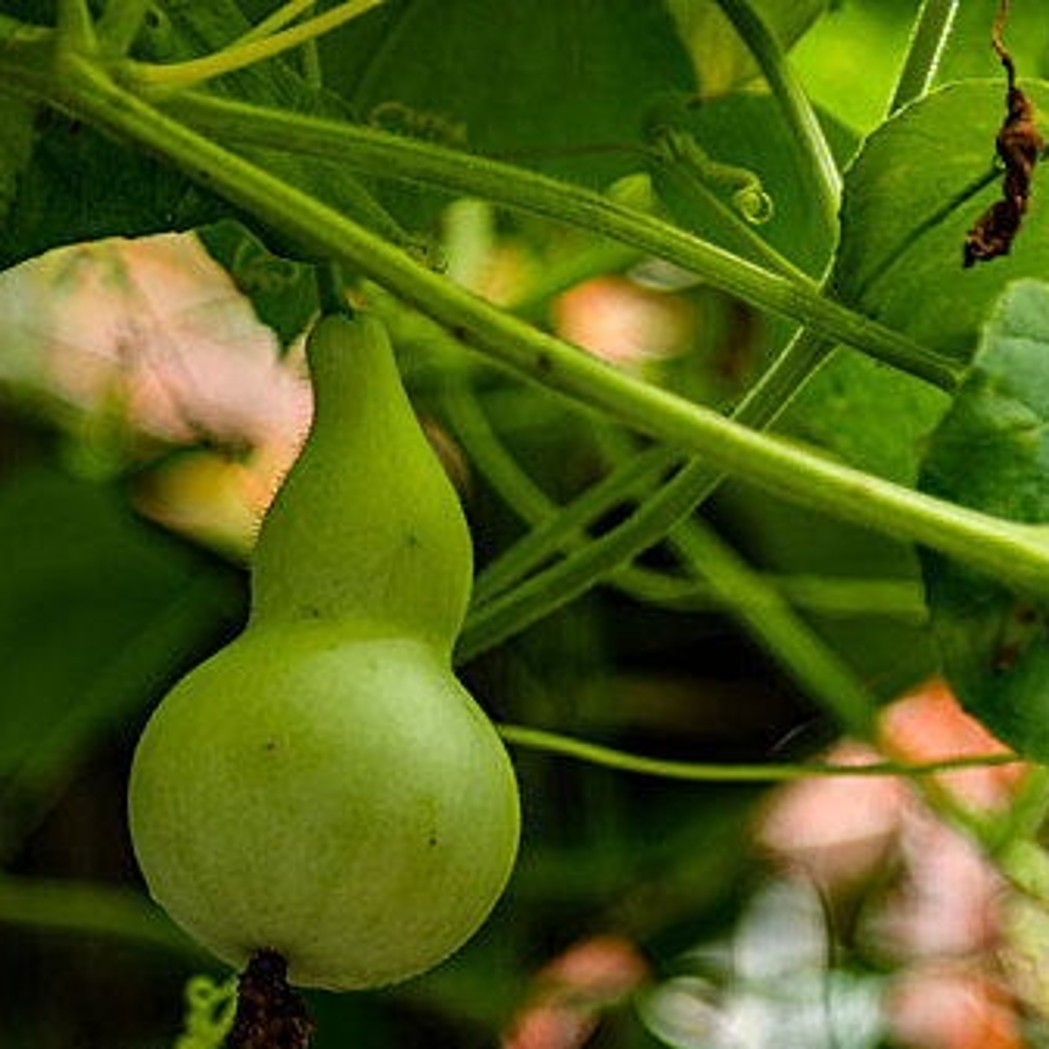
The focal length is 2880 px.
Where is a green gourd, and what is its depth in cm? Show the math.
Location: (334, 714)
Opposite edges: (309, 982), (378, 328)
Size in pixels = √((378 − 309)² + (982 − 328)²) = 658 px
Physical size ≈ 12.9 cm
Distance from the camera = focal length × physical size ÷ size in pixels = 2880 × 12.9 ÷ 658 = 56.5 cm
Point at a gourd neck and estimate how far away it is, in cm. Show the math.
Location: (362, 505)
Opposite edges: (347, 315), (375, 627)
Size in pixels = √((375 − 347)² + (627 − 315)²) = 313 px
Physical size ≈ 6.7 cm
Distance from the camera = focal length × physical size ÷ size in pixels = 2880 × 6.7 ÷ 313 = 61.6 cm
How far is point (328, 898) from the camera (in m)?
0.557
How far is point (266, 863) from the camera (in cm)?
55.5
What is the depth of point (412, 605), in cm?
60.8
